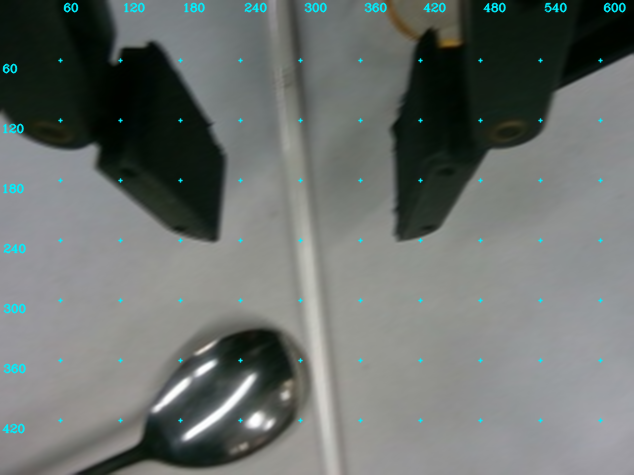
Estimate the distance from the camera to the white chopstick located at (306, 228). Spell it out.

one hundred thirty-four millimetres

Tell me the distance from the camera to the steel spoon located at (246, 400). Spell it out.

one hundred thirty-two millimetres

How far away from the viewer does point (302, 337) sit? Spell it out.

one hundred thirty-eight millimetres

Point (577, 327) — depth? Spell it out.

one hundred twenty-seven millimetres

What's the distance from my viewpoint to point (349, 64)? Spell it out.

one hundred twenty-seven millimetres

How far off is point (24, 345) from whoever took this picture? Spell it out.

one hundred fifty millimetres

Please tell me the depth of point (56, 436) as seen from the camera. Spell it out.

one hundred fifty-three millimetres

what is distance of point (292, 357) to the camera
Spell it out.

one hundred thirty-seven millimetres

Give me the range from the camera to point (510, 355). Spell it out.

one hundred thirty millimetres

